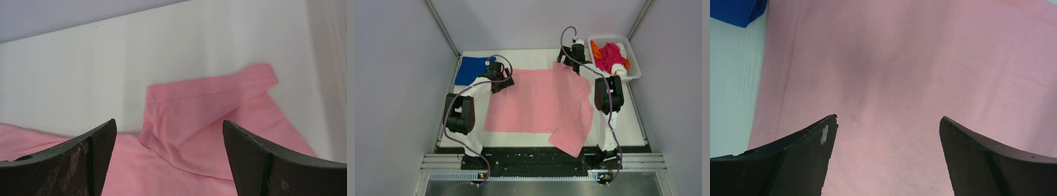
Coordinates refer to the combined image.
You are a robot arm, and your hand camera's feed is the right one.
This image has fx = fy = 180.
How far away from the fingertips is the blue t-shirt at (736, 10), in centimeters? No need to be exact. approx. 14 cm
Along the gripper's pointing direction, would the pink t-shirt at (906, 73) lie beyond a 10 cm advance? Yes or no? no
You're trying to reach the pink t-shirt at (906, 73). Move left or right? right
